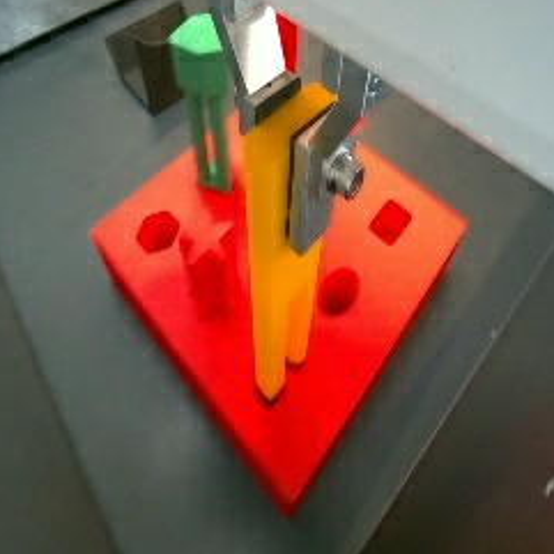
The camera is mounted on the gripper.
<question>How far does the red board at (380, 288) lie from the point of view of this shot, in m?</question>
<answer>~0.280 meters.</answer>
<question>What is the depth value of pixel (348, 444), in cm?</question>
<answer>~27.5 centimeters.</answer>
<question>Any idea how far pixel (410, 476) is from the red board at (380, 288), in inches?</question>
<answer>~4.2 inches.</answer>
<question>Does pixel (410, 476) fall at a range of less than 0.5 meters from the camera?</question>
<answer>Yes.</answer>
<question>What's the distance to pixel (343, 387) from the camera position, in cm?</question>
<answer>~24.4 centimeters.</answer>
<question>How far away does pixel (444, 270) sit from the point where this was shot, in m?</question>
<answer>~0.348 meters.</answer>
